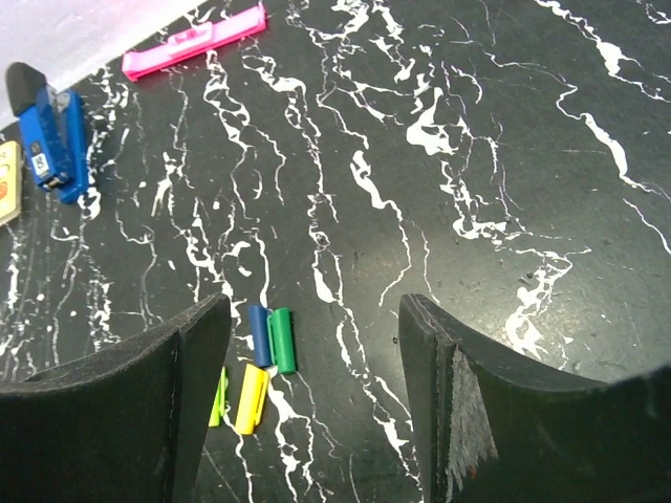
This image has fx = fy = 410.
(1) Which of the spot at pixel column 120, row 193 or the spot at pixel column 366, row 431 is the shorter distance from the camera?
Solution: the spot at pixel column 366, row 431
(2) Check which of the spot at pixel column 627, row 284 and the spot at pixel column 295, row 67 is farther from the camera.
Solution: the spot at pixel column 295, row 67
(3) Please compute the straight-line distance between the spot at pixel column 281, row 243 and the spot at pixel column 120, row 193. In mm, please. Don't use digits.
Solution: one hundred eighty-four millimetres
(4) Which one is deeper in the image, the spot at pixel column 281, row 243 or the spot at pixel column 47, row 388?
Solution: the spot at pixel column 281, row 243
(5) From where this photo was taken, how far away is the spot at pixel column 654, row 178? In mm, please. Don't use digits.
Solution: two hundred thirty-two millimetres
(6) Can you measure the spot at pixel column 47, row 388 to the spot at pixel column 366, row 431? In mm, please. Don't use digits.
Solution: two hundred three millimetres
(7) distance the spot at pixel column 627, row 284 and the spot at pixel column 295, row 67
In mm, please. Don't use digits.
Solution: two hundred ninety-eight millimetres
